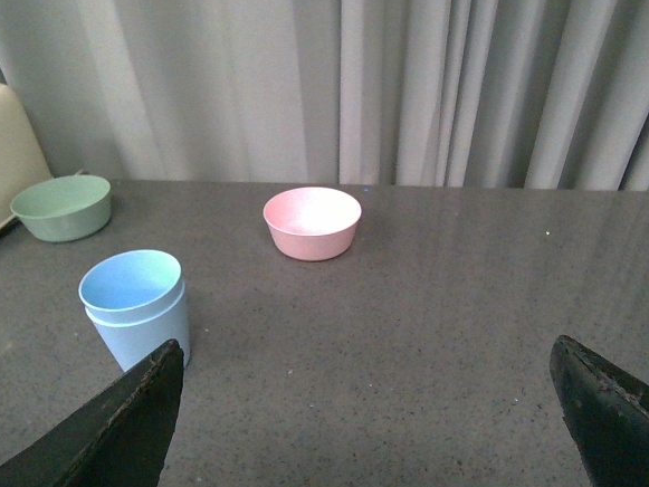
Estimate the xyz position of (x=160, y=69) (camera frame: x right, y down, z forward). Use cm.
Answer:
(-23.7, -25.1, 64.5)

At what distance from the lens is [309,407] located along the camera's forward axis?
1.188ft

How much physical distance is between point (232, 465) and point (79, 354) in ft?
0.644

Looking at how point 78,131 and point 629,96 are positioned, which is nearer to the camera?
point 629,96

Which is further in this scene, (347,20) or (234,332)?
(347,20)

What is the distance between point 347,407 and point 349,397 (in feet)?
0.033

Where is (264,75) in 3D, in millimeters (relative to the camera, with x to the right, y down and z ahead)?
(-85, -238, 633)

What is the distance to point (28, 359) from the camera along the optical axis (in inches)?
16.19

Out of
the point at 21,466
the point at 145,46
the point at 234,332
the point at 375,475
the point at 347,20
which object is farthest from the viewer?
the point at 145,46

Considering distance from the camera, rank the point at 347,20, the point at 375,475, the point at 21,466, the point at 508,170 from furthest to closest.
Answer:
the point at 508,170 > the point at 347,20 > the point at 375,475 > the point at 21,466

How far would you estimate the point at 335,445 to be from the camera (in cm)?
33.3

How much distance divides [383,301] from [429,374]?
0.106 meters

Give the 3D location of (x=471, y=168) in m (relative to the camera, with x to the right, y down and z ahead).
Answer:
(0.236, -0.120, 0.709)

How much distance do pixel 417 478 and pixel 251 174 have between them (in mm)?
544

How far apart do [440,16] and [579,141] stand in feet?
0.991

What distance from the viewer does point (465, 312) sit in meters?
0.460

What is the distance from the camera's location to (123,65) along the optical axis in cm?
63.4

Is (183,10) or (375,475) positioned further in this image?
(183,10)

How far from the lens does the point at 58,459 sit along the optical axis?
64mm

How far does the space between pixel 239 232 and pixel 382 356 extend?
0.923 ft

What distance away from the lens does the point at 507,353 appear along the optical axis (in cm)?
41.1

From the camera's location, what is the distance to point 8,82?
2.137 ft

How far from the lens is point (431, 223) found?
0.618m
